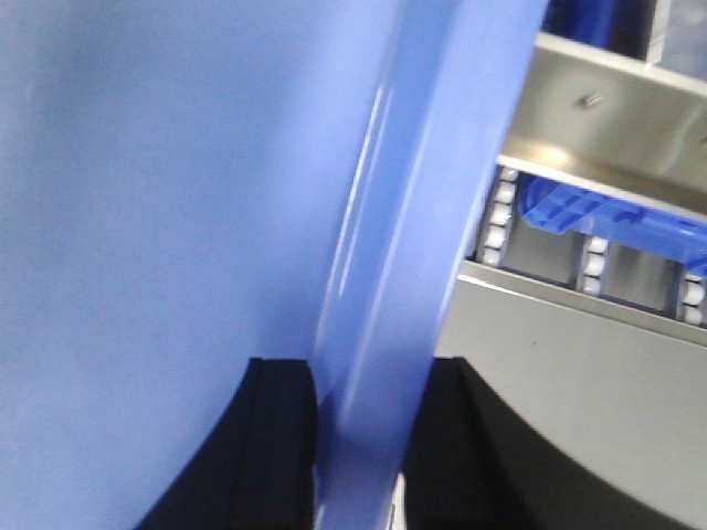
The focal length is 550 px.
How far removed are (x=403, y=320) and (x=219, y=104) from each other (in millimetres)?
107

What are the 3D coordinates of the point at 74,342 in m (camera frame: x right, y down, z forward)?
(-0.082, 0.028, 0.162)

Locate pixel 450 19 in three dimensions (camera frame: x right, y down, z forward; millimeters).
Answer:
(17, -39, 94)

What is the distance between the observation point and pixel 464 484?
78 mm

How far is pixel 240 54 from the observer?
170mm

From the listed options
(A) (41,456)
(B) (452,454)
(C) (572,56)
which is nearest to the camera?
(B) (452,454)

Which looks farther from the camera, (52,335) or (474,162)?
(52,335)

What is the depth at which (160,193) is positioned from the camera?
16.2cm

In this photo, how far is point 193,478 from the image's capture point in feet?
0.247

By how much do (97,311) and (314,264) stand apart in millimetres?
66

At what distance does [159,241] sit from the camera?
161 millimetres

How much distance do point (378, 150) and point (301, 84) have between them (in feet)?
0.134

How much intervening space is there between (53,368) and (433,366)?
0.387 feet

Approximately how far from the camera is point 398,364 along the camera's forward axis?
9.6 cm

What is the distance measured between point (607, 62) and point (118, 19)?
0.202 meters

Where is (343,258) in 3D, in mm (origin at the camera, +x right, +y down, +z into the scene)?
(-3, 3, 159)

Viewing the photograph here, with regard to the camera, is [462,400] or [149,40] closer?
[462,400]

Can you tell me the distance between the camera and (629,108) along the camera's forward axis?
0.794 ft

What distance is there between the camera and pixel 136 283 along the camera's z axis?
0.162 m

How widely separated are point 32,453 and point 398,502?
0.189 m

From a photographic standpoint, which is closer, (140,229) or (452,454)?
(452,454)

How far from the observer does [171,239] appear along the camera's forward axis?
0.525ft

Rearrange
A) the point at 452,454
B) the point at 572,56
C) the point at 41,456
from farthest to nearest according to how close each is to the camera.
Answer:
the point at 572,56 → the point at 41,456 → the point at 452,454
